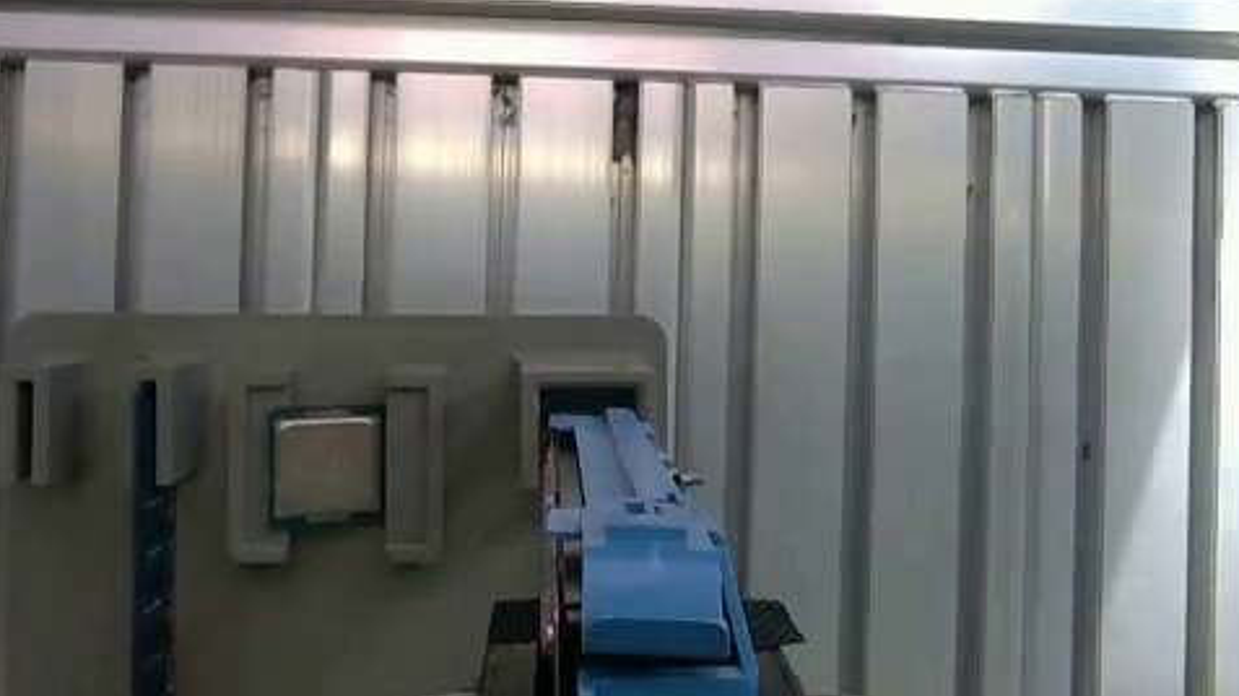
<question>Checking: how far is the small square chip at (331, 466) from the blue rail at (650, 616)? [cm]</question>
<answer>roughly 20.8 centimetres</answer>
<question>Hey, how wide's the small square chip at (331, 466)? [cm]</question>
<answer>roughly 3.4 centimetres</answer>
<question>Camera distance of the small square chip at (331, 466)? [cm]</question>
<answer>roughly 31.3 centimetres</answer>
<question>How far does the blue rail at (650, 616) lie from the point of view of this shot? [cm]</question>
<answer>roughly 12.4 centimetres</answer>
